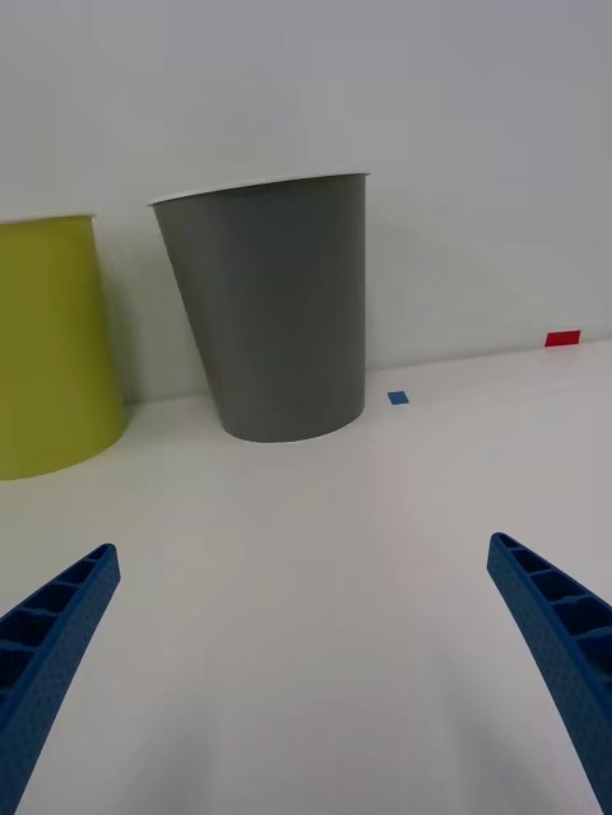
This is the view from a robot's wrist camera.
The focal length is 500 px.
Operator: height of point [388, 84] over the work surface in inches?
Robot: Its height is 12.5 inches.
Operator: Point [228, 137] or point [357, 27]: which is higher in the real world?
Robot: Point [357, 27] is higher.
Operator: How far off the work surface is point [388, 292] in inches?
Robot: Its height is 3.8 inches.
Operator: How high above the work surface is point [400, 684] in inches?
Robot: It's 0.0 inches up.
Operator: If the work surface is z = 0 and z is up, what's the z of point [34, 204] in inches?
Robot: It's 9.8 inches up.
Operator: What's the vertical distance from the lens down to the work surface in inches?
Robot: It's 8.0 inches up.
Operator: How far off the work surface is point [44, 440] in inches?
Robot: Its height is 1.3 inches.
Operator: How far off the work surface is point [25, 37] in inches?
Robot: It's 15.7 inches up.
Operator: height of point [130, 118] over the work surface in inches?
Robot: Its height is 12.5 inches.
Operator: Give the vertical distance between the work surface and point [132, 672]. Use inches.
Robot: Its height is 0.0 inches.
